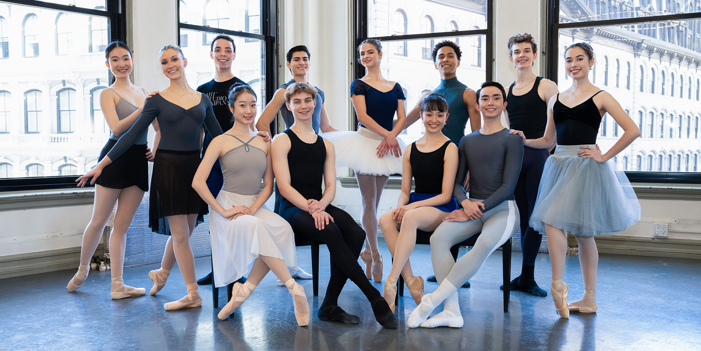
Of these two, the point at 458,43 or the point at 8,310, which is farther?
the point at 458,43

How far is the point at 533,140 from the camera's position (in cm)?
321

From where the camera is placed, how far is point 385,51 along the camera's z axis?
562cm

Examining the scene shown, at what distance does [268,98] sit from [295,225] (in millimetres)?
2918

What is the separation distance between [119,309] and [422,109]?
2.01 metres

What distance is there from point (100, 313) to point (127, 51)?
1.55m

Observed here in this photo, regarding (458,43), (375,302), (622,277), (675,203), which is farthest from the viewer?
(458,43)

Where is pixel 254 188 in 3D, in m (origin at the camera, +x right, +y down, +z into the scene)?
(-0.51, 0.07, 2.93)

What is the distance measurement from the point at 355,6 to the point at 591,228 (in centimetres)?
360

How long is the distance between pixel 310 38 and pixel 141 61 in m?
1.77

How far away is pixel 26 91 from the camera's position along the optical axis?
4.03m

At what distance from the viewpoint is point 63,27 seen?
13.7ft

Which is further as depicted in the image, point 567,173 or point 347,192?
point 347,192

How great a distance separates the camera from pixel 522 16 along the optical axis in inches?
189

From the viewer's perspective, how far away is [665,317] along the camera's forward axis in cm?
285

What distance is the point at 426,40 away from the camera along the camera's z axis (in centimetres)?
542

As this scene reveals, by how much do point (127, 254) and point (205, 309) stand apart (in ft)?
4.31

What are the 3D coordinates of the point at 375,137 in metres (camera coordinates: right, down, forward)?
(0.16, -0.25, 3.55)

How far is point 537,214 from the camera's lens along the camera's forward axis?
2.96m

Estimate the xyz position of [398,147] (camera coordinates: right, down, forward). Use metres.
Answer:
(0.31, -0.18, 3.50)

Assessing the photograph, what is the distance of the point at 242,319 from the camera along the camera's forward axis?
2841mm

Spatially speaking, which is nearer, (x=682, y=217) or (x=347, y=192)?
(x=682, y=217)

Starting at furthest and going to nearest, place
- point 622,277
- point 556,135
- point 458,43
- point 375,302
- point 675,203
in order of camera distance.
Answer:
point 458,43, point 675,203, point 622,277, point 556,135, point 375,302
